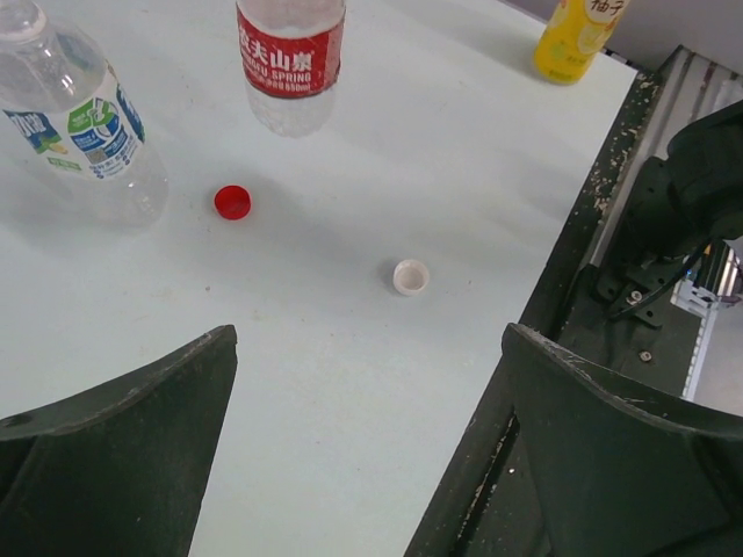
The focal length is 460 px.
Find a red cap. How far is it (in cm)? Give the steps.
Position in the image: (233, 202)
Edges: (225, 186), (241, 218)
Span in pixels = √((241 − 225)² + (218 − 186)²) = 36 px
Physical span ≈ 3.3 cm
Depth = focal length × physical span / span in pixels = 460 × 3.3 / 36 = 42.2 cm
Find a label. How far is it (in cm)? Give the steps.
Position in the image: (290, 69)
Edges: (241, 51), (339, 61)
Span in pixels = √((339 − 241)² + (61 − 51)²) = 99 px
Physical span ≈ 6.0 cm
Depth = focal length × physical span / span in pixels = 460 × 6.0 / 99 = 27.9 cm
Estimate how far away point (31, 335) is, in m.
0.36
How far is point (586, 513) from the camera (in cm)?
9.3
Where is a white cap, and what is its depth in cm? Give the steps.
Position in the image: (411, 277)
Edges: (392, 277), (428, 277)
Span in pixels = 428 − 392 = 36 px
Physical span ≈ 3.2 cm
Depth = focal length × physical span / span in pixels = 460 × 3.2 / 36 = 40.9 cm
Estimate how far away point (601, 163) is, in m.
0.51
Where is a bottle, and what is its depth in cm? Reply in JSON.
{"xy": [63, 98], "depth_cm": 27.5}
